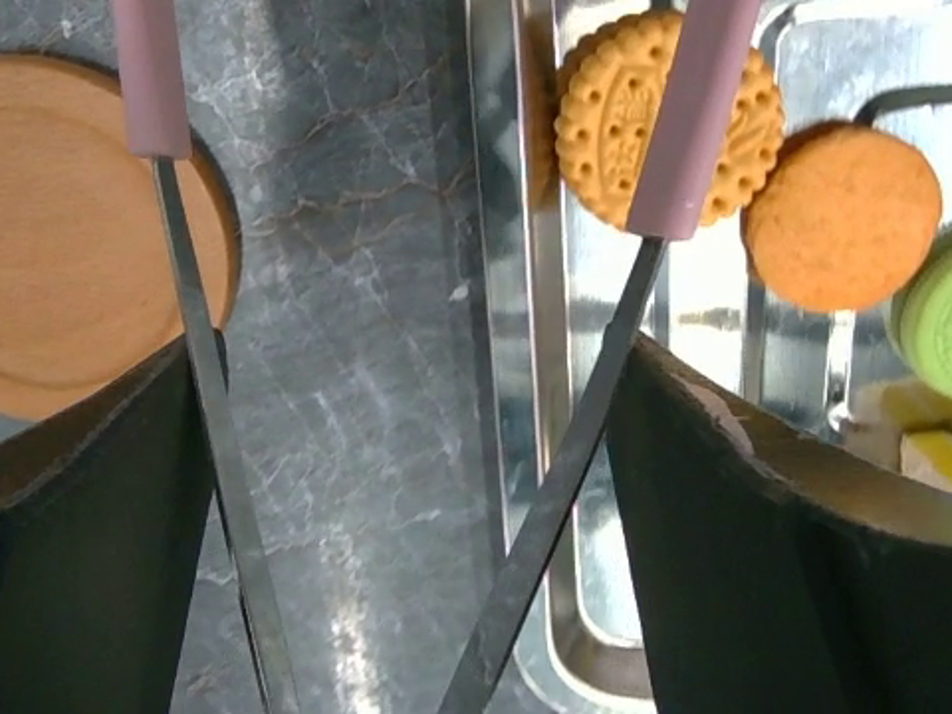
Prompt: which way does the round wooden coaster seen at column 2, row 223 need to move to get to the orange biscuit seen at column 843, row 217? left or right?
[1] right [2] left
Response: 1

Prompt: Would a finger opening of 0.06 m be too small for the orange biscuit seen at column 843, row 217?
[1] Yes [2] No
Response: 2

